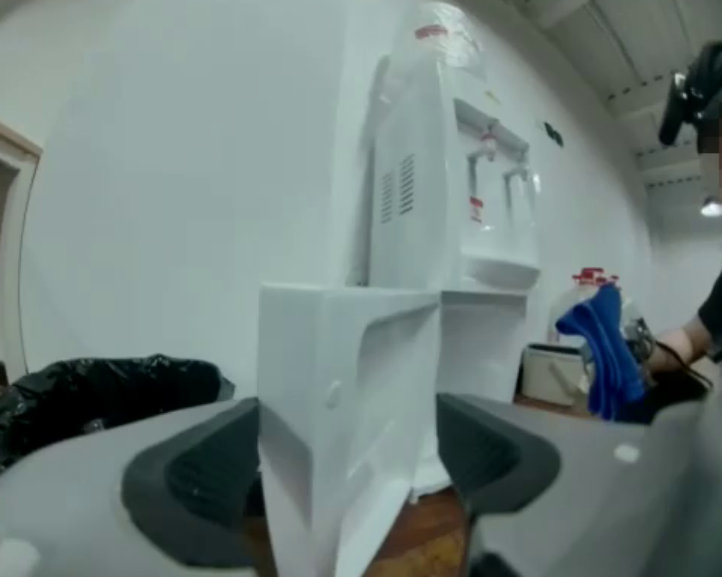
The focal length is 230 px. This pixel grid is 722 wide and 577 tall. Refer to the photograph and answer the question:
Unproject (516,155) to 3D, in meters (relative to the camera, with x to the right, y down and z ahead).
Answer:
(0.365, -0.305, 0.431)

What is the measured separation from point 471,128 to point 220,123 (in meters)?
0.44

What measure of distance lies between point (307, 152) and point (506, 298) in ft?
1.54

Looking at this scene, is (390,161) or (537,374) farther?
(537,374)

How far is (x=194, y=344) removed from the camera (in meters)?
0.24

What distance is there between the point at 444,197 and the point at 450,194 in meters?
0.01

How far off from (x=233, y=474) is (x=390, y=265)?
0.44 metres

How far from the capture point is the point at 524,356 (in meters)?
0.81

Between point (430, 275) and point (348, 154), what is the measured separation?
433 mm

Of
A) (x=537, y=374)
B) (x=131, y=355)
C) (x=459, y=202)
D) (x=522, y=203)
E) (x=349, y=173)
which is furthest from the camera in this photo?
(x=537, y=374)

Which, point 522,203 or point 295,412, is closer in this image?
point 295,412

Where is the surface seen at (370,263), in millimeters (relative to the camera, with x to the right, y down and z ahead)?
(25, -62, 565)

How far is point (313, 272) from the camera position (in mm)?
299

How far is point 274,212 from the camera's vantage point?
0.909 feet

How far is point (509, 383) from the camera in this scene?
0.47 metres

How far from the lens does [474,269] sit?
331 mm

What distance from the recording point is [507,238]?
418 mm

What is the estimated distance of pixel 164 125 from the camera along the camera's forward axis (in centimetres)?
21.3

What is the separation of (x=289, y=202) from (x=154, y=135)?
231 mm

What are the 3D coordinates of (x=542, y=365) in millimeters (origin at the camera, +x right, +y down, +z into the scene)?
(687, 288, 718)

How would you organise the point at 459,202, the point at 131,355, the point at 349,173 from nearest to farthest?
the point at 131,355
the point at 459,202
the point at 349,173

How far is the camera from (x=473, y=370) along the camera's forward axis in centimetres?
48.4

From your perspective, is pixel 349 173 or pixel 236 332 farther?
pixel 349 173
